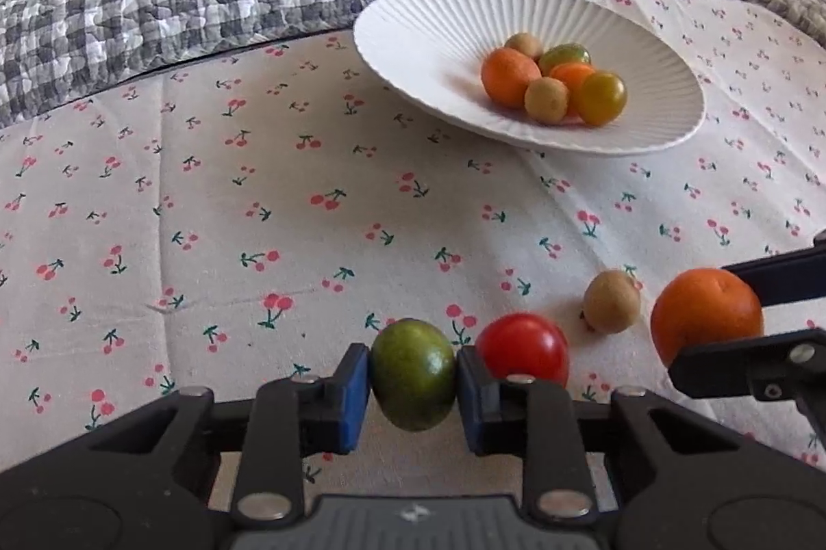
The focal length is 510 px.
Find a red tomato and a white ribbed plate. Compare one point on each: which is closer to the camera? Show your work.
Red tomato: at (517, 343), depth ≈ 16.6 cm
White ribbed plate: at (426, 37), depth ≈ 31.9 cm
Comparison: 16.6 < 31.9
Answer: red tomato
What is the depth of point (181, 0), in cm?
33.5
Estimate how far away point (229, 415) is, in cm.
9.2
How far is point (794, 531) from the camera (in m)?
0.043
